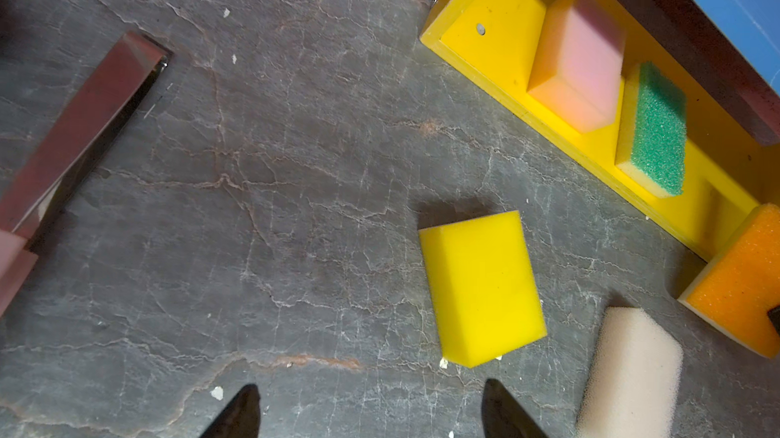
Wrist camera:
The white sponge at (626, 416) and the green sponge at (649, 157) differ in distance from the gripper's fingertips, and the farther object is the green sponge.
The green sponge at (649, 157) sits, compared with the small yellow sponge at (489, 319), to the right in the photo.
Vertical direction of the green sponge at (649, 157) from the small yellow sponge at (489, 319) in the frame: up
